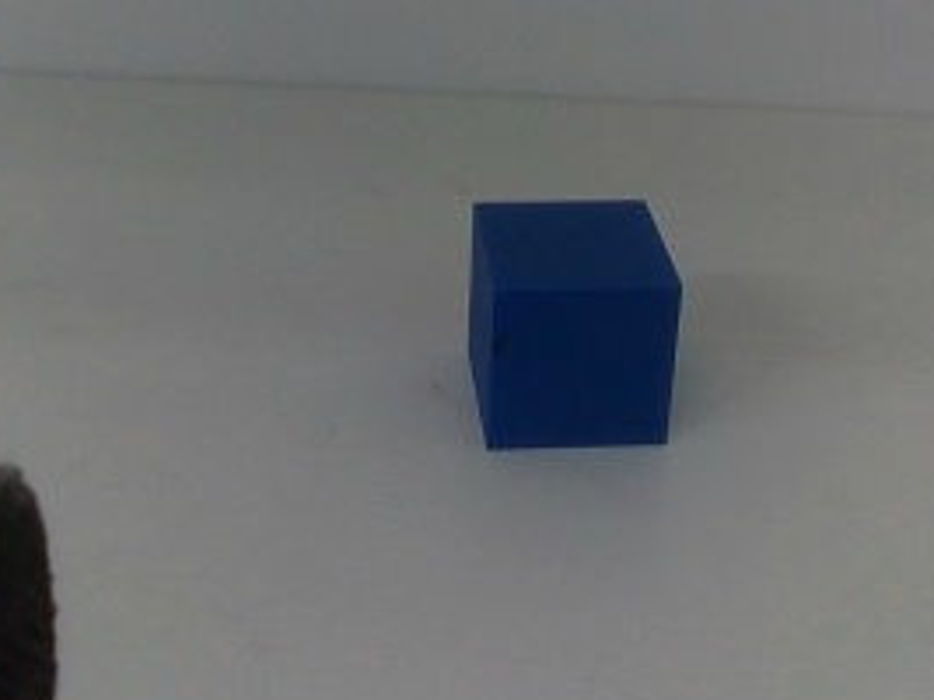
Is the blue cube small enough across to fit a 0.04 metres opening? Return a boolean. False
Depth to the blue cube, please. About 0.415 metres.
